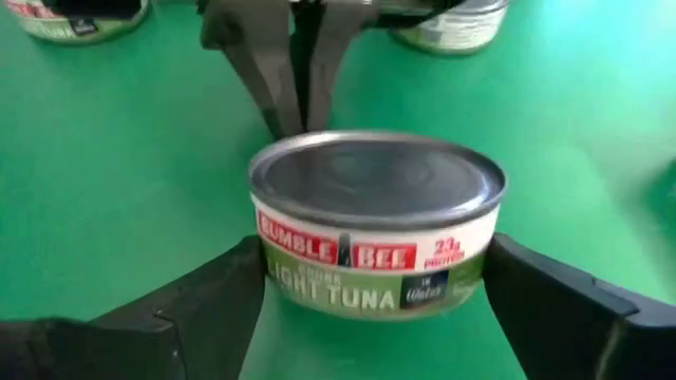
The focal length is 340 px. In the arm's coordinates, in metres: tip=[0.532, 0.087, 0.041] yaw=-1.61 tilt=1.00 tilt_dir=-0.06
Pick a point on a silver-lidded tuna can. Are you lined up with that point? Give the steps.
Silver-lidded tuna can: pixel (377, 221)
Spot straight below the gripper: (374, 249)
Error right in the picture: about -0.003 m
Error up in the picture: about -0.007 m (measured in the arm's xy plane; from this camera angle, the point appears above the landing spot)
Picture right, in the arm's axes = (cos(yaw), sin(yaw)) = (cos(-1.61), sin(-1.61)) = (-0.039, -0.999)
Picture up, in the arm's axes = (-sin(yaw), cos(yaw)) = (0.999, -0.039)
Move = error right * picture right + error up * picture up = -0.003 * (-0.039, -0.999) + (-0.007) * (0.999, -0.039) = (-0.007, 0.003) m
New position = tip + move = (0.532, 0.087) + (-0.007, 0.003) = (0.525, 0.090) m
Length of the move = sqrt((-0.007)^2 + 0.003^2) = 0.008 m
Lined up (within 0.02 m)? 0.008 < 0.02, so yes
